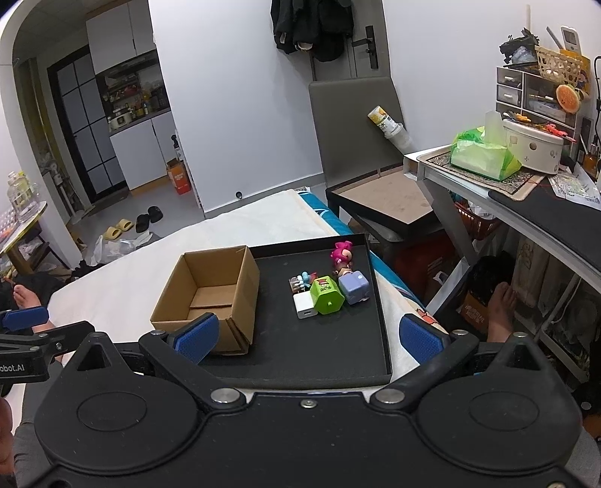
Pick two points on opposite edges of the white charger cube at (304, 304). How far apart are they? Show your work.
Actual size ≈ 5.0 cm
Opposite edges: (301, 292), (308, 317)
Apparent size = √((308 − 301)² + (317 − 292)²) = 26 px
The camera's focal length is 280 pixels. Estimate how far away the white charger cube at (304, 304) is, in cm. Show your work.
Depth = focal length × actual size / apparent size = 280 × 5.0 / 26 = 53.8 cm
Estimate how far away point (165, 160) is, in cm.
250.7
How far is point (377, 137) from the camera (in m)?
1.003
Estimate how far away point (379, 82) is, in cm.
94.7
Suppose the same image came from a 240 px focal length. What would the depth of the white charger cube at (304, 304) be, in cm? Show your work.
Depth = focal length × actual size / apparent size = 240 × 5.0 / 26 = 46.2 cm
